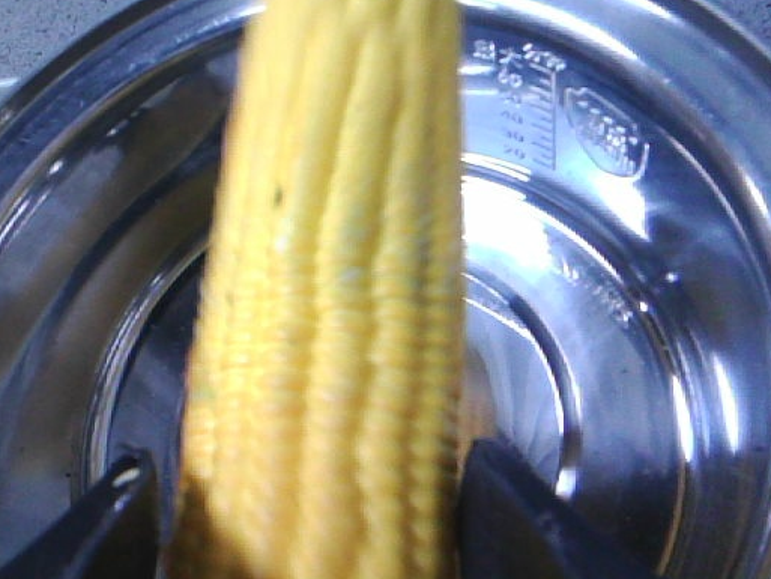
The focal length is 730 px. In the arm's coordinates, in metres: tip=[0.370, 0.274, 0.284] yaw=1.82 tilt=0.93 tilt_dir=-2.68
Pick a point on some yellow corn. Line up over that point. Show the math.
Yellow corn: at (337, 300)
Going straight down, the gripper lands at: (309, 498)
Offset right in the picture ~ 0.012 m
Offset up in the picture ~ 0.022 m
Picture right, in the arm's axes = (cos(yaw), sin(yaw)) = (cos(1.82), sin(1.82)) = (-0.247, 0.969)
Picture up, in the arm's axes = (-sin(yaw), cos(yaw)) = (-0.969, -0.247)
Move = offset right * picture right + offset up * picture up = 0.012 * (-0.247, 0.969) + 0.022 * (-0.969, -0.247) = (-0.024, 0.006) m
Goal = tip + move = (0.370, 0.274) + (-0.024, 0.006) = (0.346, 0.280) m
Length of the move = sqrt((-0.024)**2 + 0.006**2) = 0.025 m
Lined up before moving (within 0.02 m)? 0.025 >= 0.02, so no
